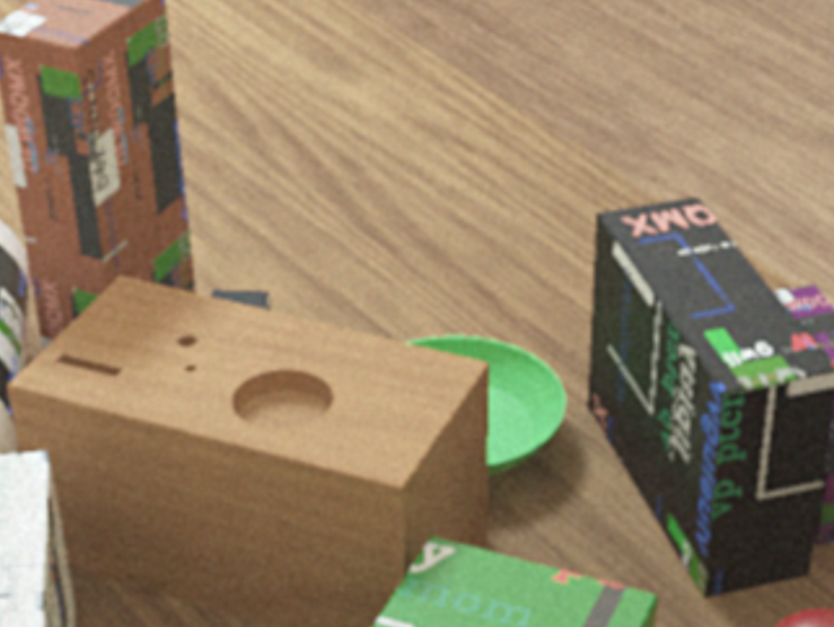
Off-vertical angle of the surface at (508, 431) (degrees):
90
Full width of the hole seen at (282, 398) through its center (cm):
3.2
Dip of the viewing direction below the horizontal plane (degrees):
34
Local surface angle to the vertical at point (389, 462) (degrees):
90
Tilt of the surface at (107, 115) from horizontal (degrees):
90
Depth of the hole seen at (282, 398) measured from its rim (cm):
0.8
